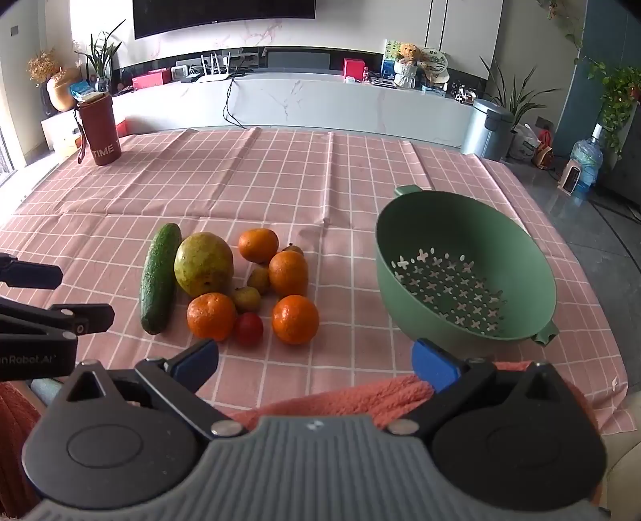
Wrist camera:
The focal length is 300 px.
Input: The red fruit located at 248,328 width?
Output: The red fruit located at 248,328: about 0.027 metres.
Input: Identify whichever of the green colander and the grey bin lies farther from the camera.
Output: Farther: the grey bin
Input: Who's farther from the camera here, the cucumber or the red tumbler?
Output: That's the red tumbler.
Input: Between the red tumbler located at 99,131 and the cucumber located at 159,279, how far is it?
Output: Estimated: 0.480 metres.
